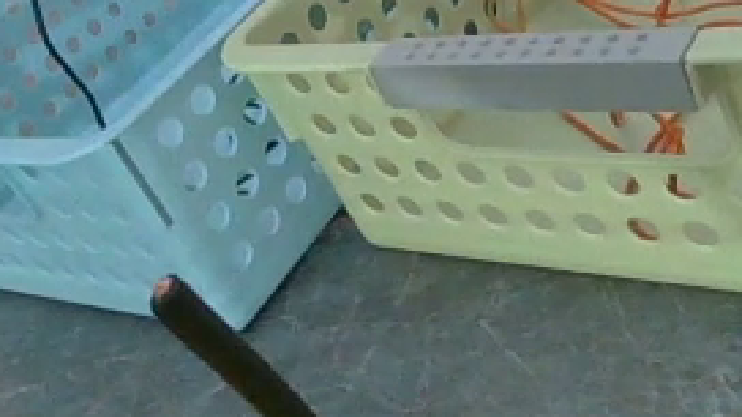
> Looking at the picture, what's the actual width of the grey handle strip near (576,69)?
0.6in
